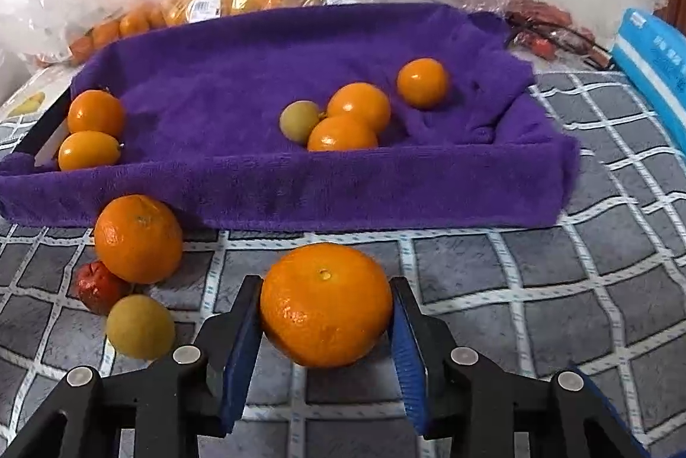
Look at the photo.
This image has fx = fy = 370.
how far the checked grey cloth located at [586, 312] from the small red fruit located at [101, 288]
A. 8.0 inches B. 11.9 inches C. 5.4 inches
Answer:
A
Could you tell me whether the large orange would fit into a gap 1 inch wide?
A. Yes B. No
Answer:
B
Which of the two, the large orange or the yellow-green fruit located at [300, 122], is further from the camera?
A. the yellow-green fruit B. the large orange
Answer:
A
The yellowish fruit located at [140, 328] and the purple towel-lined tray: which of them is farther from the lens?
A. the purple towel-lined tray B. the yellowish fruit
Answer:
A
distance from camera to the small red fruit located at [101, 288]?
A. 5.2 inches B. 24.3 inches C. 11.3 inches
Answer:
A
